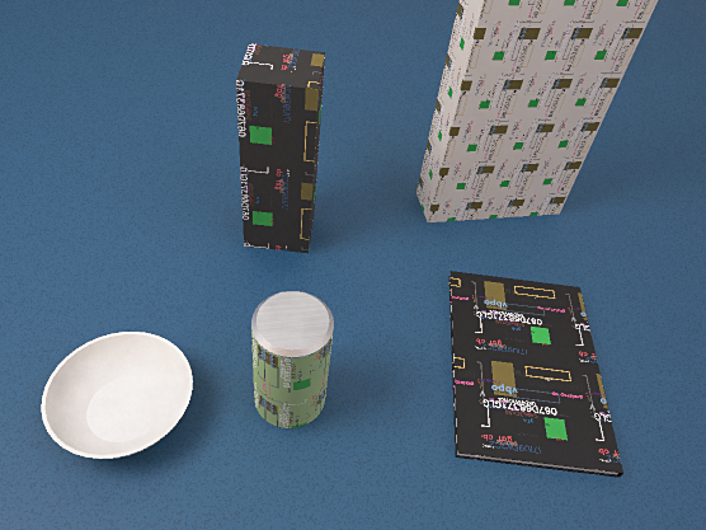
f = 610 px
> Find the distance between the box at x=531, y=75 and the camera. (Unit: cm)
62.4 centimeters
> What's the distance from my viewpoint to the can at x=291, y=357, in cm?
47.0 centimeters
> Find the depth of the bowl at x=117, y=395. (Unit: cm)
55.8 centimeters
